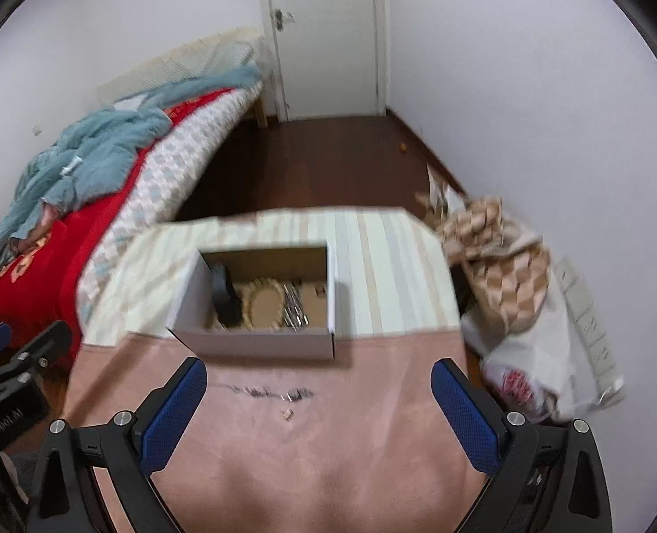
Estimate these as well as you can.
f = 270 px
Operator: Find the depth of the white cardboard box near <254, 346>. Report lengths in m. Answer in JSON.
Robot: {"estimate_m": 0.277}
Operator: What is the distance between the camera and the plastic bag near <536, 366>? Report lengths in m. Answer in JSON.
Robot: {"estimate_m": 0.485}
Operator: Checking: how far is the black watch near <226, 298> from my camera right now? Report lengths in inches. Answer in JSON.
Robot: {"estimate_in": 12.2}
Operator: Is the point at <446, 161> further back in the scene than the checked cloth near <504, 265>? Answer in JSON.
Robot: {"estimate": true}
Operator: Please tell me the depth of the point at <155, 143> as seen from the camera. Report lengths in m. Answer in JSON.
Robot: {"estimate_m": 0.750}
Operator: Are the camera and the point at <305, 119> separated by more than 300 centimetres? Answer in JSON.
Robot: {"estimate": false}
